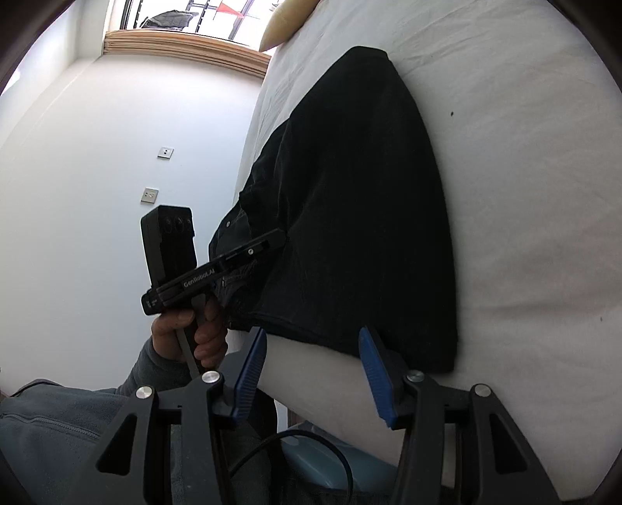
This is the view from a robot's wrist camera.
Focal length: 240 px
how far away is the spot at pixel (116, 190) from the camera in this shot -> Around 95.8 cm.
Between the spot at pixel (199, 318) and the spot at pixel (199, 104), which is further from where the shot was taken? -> The spot at pixel (199, 104), it's more distant.
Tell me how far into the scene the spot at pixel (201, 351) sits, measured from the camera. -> Somewhere near 26.6 cm.
